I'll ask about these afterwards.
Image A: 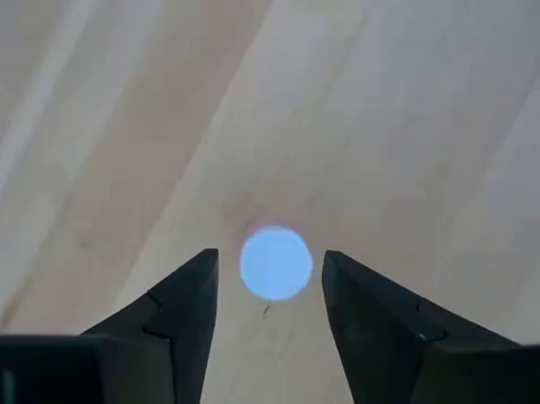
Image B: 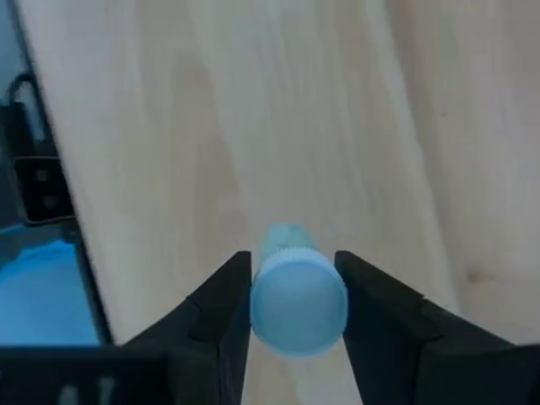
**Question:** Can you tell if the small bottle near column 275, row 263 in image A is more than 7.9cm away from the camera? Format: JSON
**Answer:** {"value": true}

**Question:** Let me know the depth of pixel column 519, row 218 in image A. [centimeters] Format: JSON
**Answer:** {"value_cm": 20.1}

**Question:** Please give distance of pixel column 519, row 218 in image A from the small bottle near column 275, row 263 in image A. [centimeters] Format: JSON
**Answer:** {"value_cm": 14.8}

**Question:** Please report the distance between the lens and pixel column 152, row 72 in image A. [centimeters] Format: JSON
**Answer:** {"value_cm": 18.4}

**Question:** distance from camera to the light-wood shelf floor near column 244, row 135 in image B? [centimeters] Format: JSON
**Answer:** {"value_cm": 19.1}

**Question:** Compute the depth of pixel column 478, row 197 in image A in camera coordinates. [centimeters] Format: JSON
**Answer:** {"value_cm": 19.9}

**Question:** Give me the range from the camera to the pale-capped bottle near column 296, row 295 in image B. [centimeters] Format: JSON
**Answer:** {"value_cm": 8.7}

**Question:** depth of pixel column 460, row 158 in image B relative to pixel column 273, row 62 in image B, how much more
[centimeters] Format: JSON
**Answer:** {"value_cm": 2.8}

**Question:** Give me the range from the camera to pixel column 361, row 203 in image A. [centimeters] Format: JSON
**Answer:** {"value_cm": 19.5}

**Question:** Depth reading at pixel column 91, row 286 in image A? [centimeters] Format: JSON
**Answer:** {"value_cm": 18.8}

